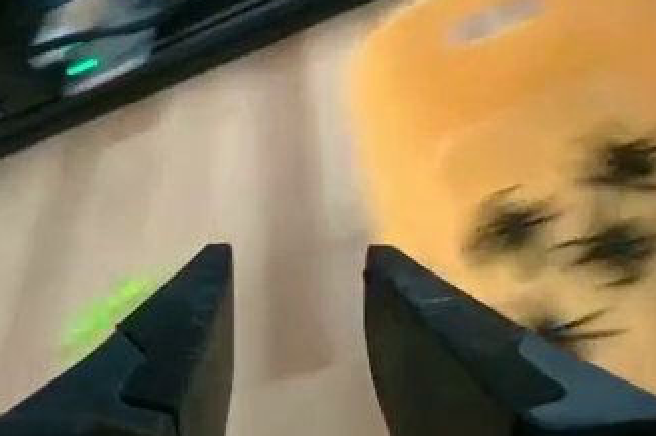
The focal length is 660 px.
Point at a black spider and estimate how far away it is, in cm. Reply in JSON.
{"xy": [620, 247], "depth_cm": 19.8}
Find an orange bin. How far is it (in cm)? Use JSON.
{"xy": [558, 57], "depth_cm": 23.6}
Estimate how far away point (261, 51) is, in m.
0.374
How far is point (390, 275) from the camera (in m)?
0.094
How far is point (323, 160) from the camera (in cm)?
29.2
